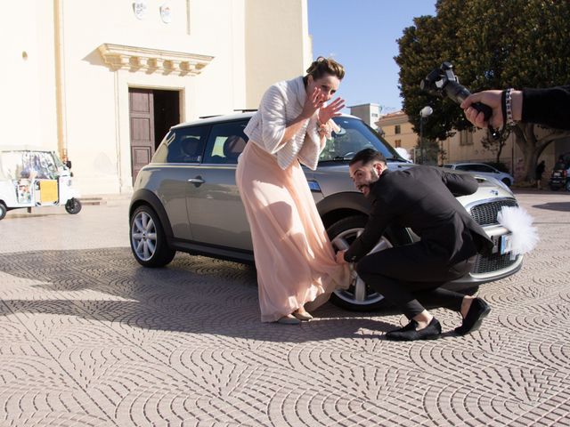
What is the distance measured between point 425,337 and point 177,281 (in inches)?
123

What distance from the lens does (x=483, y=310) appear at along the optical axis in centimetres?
391

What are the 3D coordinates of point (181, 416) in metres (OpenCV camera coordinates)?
(-0.50, 0.99, 2.82)

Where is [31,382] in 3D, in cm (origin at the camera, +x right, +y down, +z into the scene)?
(-145, 97, 332)

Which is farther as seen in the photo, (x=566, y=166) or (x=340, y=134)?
(x=566, y=166)

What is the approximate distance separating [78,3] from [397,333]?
22950 millimetres

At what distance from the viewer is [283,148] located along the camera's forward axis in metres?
4.42

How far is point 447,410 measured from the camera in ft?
9.27

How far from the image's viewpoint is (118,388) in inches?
126

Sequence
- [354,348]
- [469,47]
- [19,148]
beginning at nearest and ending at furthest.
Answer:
[354,348] → [19,148] → [469,47]

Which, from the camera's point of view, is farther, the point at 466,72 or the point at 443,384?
the point at 466,72

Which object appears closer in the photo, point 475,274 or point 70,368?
point 70,368

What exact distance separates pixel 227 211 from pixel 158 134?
24.9 metres

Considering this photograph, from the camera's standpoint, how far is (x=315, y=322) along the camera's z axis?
4.43 metres

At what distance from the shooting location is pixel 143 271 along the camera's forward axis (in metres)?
6.82

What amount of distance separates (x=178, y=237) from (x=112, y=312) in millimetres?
1684

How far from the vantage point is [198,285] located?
6.01m

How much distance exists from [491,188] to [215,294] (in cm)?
269

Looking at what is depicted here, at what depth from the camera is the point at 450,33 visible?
32625 millimetres

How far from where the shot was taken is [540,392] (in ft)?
9.87

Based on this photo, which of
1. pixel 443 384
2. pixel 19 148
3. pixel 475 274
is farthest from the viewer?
pixel 19 148

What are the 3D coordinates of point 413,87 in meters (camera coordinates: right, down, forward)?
(7.44, -7.29, 33.53)

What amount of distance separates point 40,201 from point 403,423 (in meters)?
14.3
